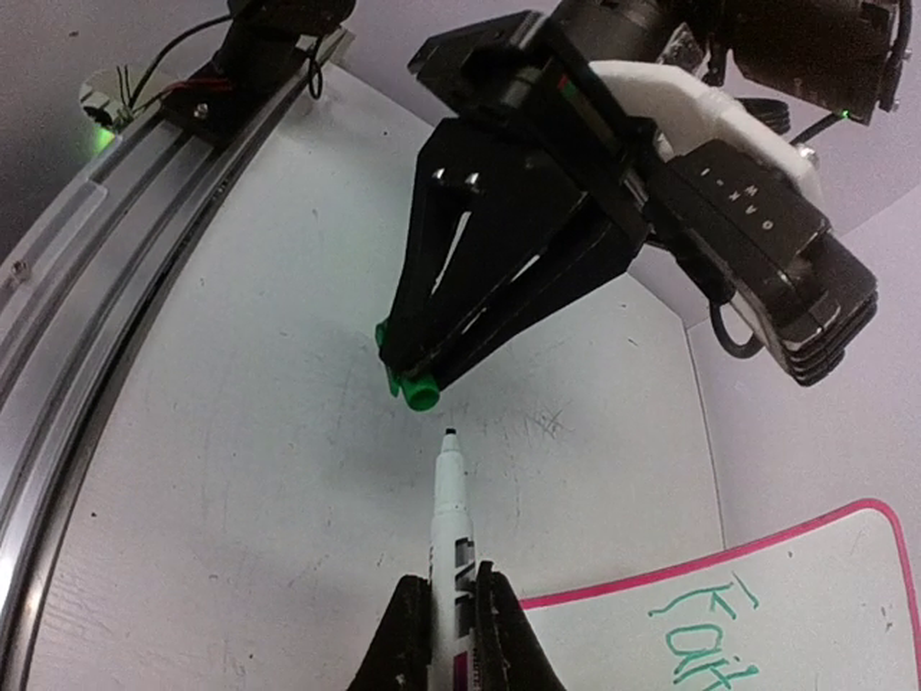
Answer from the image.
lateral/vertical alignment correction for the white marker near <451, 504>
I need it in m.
left 0.002, then up 0.009
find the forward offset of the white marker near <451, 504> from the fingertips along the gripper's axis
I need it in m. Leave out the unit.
0.019
